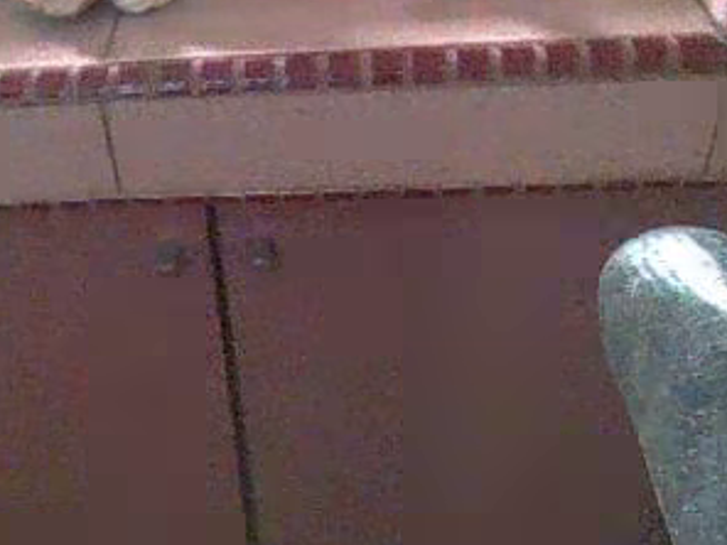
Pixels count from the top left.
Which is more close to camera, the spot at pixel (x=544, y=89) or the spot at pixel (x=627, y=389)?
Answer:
That would be the spot at pixel (x=627, y=389).
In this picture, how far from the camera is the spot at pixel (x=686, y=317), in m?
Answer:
Approximately 0.089 meters.
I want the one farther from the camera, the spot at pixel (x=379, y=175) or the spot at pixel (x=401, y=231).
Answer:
The more distant is the spot at pixel (x=401, y=231).
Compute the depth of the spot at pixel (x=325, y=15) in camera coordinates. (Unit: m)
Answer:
The spot at pixel (x=325, y=15) sits about 0.469 meters away.
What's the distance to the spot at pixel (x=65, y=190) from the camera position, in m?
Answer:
I'd estimate 0.476 meters.
